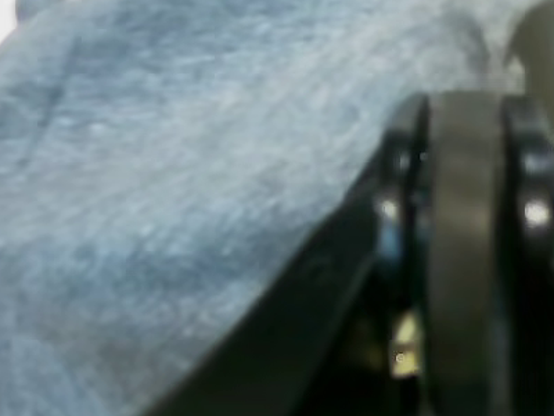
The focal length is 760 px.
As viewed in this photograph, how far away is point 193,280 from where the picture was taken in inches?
6.70

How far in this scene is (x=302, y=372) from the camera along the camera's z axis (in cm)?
7.2

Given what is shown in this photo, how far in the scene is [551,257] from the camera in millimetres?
89

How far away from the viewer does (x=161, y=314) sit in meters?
0.174

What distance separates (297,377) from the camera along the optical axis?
0.233ft

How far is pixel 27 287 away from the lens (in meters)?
0.187

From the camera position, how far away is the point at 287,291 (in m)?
0.084

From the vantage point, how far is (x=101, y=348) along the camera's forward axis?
17.9cm
